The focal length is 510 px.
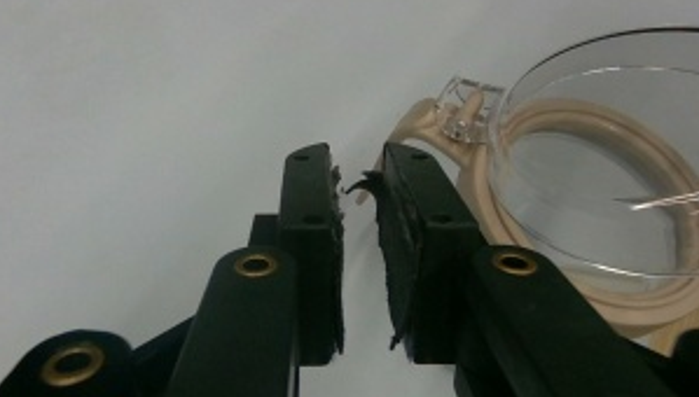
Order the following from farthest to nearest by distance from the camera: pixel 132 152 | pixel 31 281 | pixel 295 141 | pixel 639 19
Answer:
pixel 639 19 > pixel 295 141 > pixel 132 152 > pixel 31 281

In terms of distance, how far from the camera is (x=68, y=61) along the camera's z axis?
0.874 ft

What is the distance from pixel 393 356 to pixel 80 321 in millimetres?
132

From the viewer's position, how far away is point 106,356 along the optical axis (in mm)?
60

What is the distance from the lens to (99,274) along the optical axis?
8.38 inches

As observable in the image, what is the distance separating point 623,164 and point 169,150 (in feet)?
0.649

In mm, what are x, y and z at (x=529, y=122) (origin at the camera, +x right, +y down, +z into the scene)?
(61, -26, 176)

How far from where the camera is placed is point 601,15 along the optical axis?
1.208 ft

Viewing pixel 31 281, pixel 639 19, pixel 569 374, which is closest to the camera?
pixel 569 374

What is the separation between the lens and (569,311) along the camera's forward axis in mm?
68

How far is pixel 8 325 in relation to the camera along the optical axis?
19.6 cm

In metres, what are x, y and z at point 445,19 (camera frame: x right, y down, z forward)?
(0.063, -0.118, 0.339)

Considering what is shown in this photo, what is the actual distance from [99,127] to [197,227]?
3.02 inches

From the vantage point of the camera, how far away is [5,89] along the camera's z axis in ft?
0.823

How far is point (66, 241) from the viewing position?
21.7 cm

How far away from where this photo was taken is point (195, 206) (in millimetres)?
237

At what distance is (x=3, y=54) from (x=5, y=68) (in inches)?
0.43

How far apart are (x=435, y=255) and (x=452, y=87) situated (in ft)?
0.789

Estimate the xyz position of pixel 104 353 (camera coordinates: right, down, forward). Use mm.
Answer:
(-30, 19, 60)

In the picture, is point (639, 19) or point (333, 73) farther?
point (639, 19)

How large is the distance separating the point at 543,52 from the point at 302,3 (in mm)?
160

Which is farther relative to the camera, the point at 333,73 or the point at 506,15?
the point at 506,15

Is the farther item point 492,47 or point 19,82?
point 492,47
